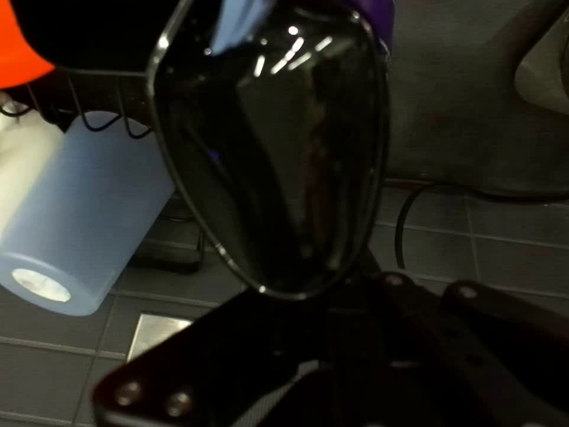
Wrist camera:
### Please verify whether the lens is less than 7 cm from the glossy utensil at (271, 154).
no

### Work out which of the spot at (519, 274) and the spot at (10, 308) is closer to the camera.
spot at (10, 308)

### Is the separation between the spot at (512, 203) and the camera under 20 cm?
no

